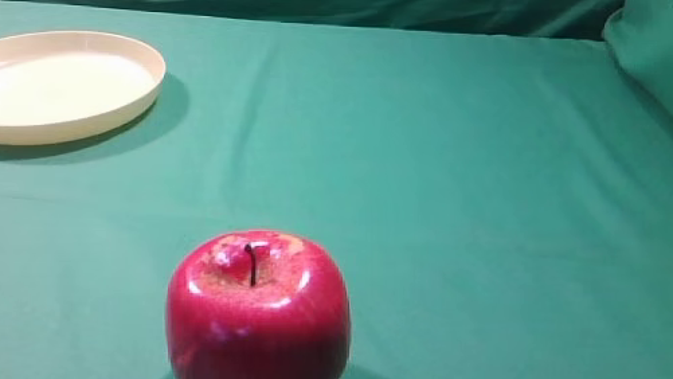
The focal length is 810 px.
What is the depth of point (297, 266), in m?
0.258
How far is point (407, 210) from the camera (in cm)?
45.0
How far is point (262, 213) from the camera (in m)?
0.447
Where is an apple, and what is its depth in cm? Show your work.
Pixel: (257, 303)
Edges: (167, 329), (348, 312)
Span in pixels = sqrt((348 - 167)**2 + (329 - 312)**2) = 182 px
True span ~ 5.8 cm
Depth = focal length * true span / span in pixels = 810 * 5.8 / 182 = 25.8 cm
